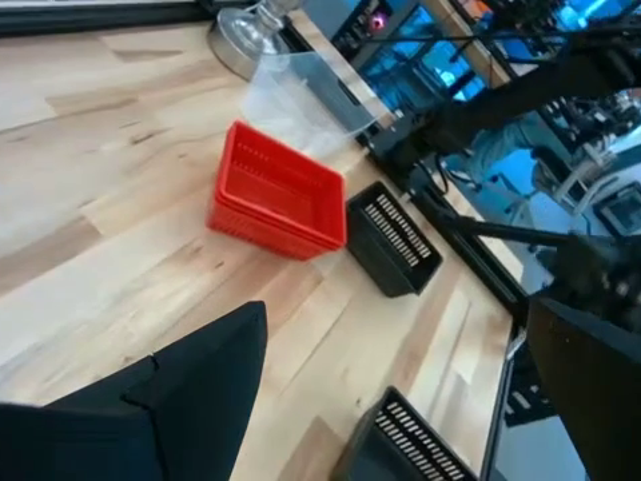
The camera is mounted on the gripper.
Which object has the greater depth, pixel column 488, row 62 or pixel column 293, row 332? Reply in plain English.
Pixel column 488, row 62 is farther.

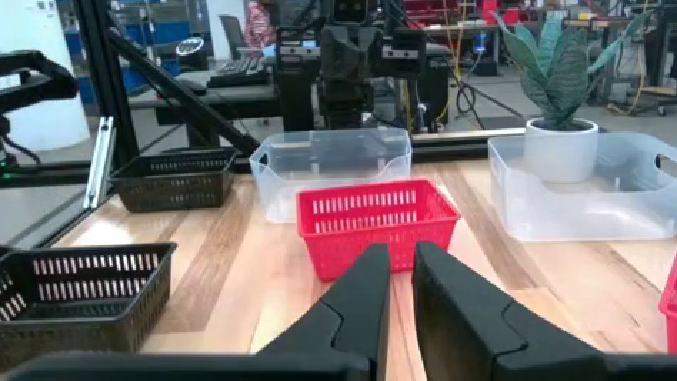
Which object has the greater depth, pixel column 232, row 92 or pixel column 520, row 311? Reply in plain English.
Pixel column 232, row 92 is farther.

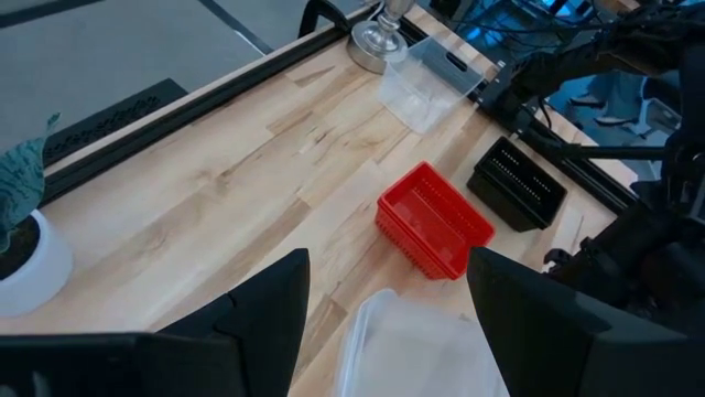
Which object has the greater depth, pixel column 463, row 124 or pixel column 403, row 249? Reply in plain English.
Pixel column 463, row 124 is farther.

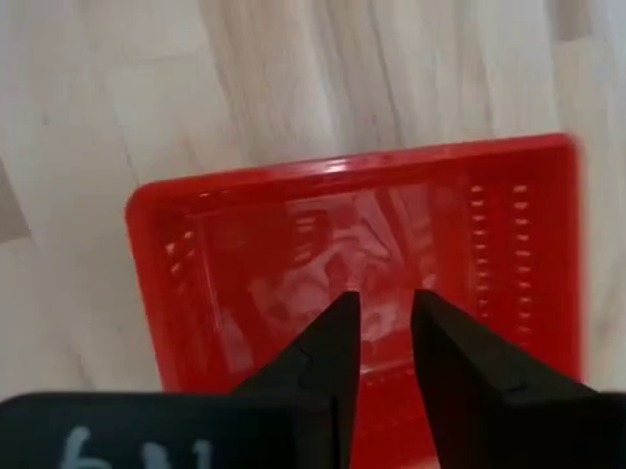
Which object has the greater depth, pixel column 601, row 361 or pixel column 102, row 197? Reply in plain English.
Pixel column 601, row 361 is farther.

